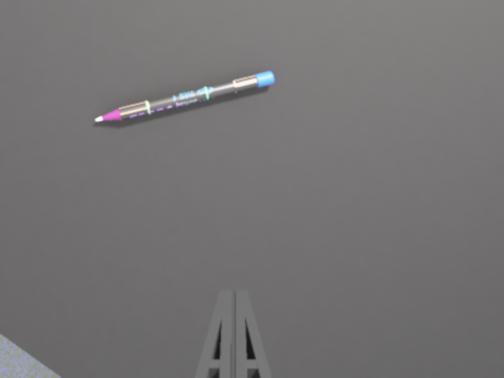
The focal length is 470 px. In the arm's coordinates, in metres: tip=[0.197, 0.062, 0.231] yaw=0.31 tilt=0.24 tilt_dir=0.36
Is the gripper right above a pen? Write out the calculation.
Pen: at (190, 96)
Where the gripper would land: (157, 94)
Gap right in the picture ≈ 0.023 m
Gap up in the picture ≈ -0.001 m
Picture right, in the arm's axes = (cos(yaw), sin(yaw)) = (cos(0.31), sin(0.31)) = (0.952, 0.305)
Picture up, in the arm's axes = (-sin(yaw), cos(yaw)) = (-0.305, 0.952)
Move = gap right · picture right + gap up · picture up = 0.023 · (0.952, 0.305) + (-0.001) · (-0.305, 0.952) = (0.022, 0.006) m
New position = tip + move = (0.197, 0.062) + (0.022, 0.006) = (0.219, 0.068) m
Distance to move = √(0.022² + 0.006²) = 0.023 m
Lined up (within 0.02 m)? 0.023 ≥ 0.02, so no
